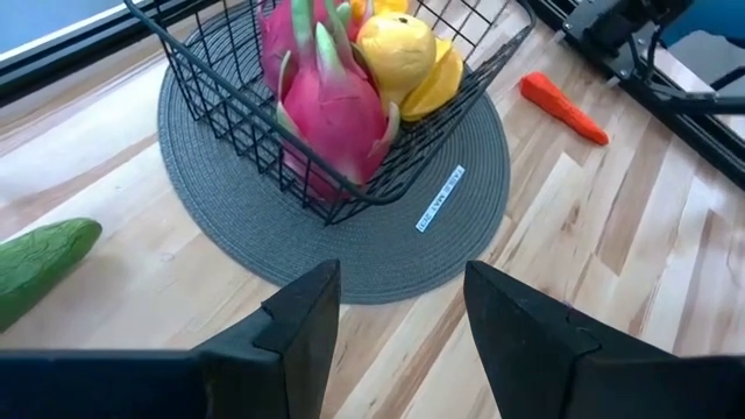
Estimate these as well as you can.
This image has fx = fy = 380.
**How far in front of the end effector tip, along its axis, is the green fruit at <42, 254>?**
0.12 metres

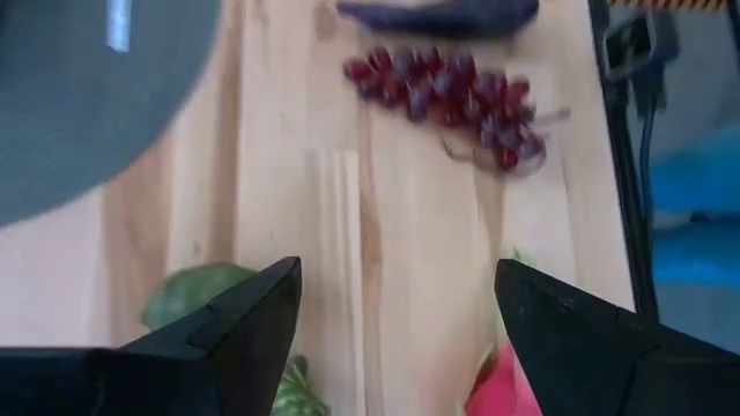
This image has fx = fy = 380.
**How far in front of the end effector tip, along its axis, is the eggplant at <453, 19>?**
0.22 metres

